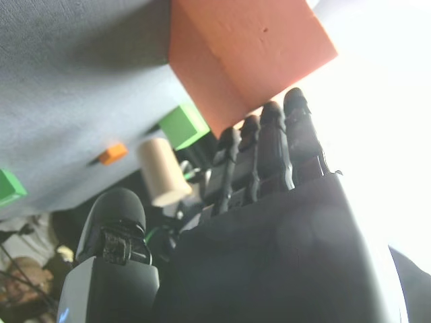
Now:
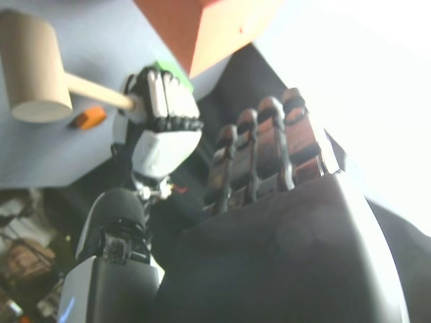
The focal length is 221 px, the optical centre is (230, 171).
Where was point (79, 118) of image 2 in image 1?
[101, 156]
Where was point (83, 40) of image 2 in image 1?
[122, 100]
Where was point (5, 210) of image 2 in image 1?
[5, 226]
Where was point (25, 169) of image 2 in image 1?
[43, 199]
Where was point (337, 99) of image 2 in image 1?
[341, 139]
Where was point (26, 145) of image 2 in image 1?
[51, 181]
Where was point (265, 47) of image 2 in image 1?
hidden
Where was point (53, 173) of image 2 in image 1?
[66, 199]
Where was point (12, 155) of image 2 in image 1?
[36, 190]
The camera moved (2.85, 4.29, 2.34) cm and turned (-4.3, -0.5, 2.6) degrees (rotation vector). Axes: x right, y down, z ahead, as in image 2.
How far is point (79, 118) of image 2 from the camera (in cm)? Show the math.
Match in image 1: (101, 156)
Lens distortion: small
Corrected for the turn = (101, 156) rotated by (4.3, 0.5, -2.6) degrees = (102, 145)
Shift in y = 145 − 118 = 27 px
Pixels from centre = 145 − 171 = -26 px
Depth = (focal length × move down − pixels from centre × move ahead) / shift = (221 × 4.29 − (-26) × 2.34) / 27 = (948.09 − (-60.84)) / 27 = 1008.93 / 27 = 37.4 cm
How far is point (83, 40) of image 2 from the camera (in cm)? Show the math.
Match in image 1: (122, 100)
Lens distortion: small
Corrected for the turn = (122, 100) rotated by (4.3, 0.5, -2.6) degrees = (118, 87)
Shift in y = 87 − 40 = 47 px
Pixels from centre = 87 − 171 = -84 px
Depth = (focal length × move down − pixels from centre × move ahead) / shift = (221 × 4.29 − (-84) × 2.34) / 47 = (948.09 − (-196.56)) / 47 = 1144.65 / 47 = 24.4 cm
